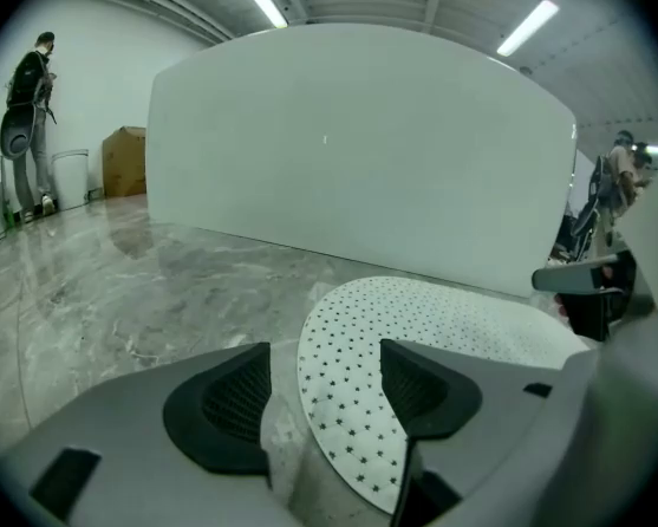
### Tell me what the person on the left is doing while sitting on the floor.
The person on the left is standing, not sitting on the floor.

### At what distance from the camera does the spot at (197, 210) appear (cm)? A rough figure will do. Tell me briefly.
The distance from the camera to the spot at (197, 210) is 45 centimetres.

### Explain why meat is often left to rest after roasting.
Resting lets the meat hold on to more of its juices when it is sliced.

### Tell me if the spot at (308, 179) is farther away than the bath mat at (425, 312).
yes

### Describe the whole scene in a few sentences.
A gripper with black ridged pads reaches over a pale oval item covered in small dark star-like marks, on a shiny grey marbled surface. A large white panel stands behind it. People are visible on the left and right of a room with bright ceiling lights, and a cardboard box stands near the left wall.

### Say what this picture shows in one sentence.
It shows a gripper's two jaws above a spotted, rounded white item on a marbled surface, with a white panel and people in the background.

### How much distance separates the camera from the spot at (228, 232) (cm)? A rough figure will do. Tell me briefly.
The distance between the lens and the spot at (228, 232) is 46 centimetres.

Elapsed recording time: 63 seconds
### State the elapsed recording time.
63 seconds

